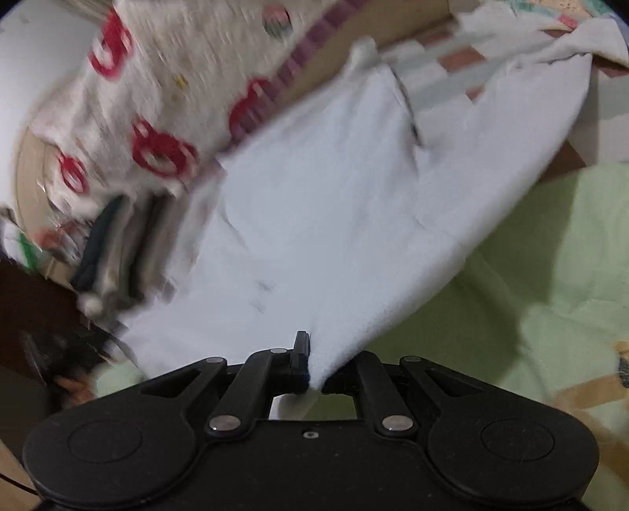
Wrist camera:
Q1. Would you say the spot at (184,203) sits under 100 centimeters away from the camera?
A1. Yes.

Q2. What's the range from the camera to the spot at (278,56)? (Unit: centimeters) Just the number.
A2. 51.1

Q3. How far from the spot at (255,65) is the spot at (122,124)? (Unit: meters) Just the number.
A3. 0.449

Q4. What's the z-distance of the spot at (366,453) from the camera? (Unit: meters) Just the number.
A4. 0.048

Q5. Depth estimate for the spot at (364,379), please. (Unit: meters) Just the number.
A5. 0.077

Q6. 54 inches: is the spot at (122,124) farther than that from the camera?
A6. No.

